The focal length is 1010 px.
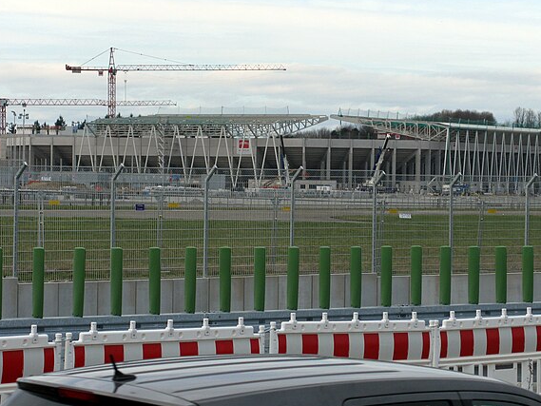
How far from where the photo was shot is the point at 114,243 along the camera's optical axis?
726 inches

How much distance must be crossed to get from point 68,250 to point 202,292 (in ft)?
9.17

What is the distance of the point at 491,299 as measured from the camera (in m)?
20.7

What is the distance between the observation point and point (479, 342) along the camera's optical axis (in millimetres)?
9811

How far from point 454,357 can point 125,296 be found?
378 inches

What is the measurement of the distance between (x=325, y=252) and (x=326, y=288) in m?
0.62

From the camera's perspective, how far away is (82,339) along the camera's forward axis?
8.30 metres

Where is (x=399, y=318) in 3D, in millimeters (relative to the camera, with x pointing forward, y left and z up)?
(14831, -1906, -1697)

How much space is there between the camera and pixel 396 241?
2275 centimetres

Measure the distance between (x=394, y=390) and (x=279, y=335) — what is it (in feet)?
17.5

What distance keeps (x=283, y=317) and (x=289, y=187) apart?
772cm

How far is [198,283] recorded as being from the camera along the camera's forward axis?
738 inches

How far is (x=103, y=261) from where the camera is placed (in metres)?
19.4

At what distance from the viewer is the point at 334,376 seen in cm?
388

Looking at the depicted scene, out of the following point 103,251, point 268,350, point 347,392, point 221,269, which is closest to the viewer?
point 347,392

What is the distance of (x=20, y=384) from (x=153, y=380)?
1.95 ft

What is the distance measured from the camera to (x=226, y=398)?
3460 mm

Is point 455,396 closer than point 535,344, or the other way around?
point 455,396

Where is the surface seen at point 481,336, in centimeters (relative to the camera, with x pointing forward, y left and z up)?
(983, -207, -130)

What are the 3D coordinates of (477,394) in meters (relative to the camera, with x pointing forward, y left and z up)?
(4.10, -0.85, -0.78)

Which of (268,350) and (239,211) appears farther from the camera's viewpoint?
(239,211)

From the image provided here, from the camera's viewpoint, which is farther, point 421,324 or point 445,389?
point 421,324

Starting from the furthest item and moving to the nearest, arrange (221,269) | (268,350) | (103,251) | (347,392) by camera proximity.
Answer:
(103,251), (221,269), (268,350), (347,392)
